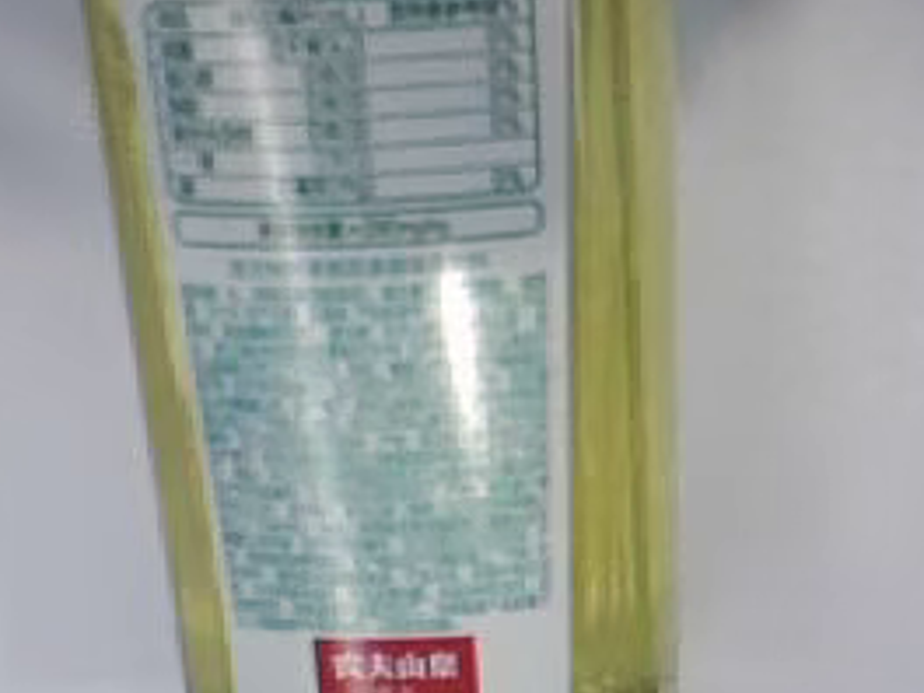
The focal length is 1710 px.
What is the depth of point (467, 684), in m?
0.194
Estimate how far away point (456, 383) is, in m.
0.179
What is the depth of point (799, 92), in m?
0.227
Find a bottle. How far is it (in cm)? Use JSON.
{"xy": [376, 306], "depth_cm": 17.5}
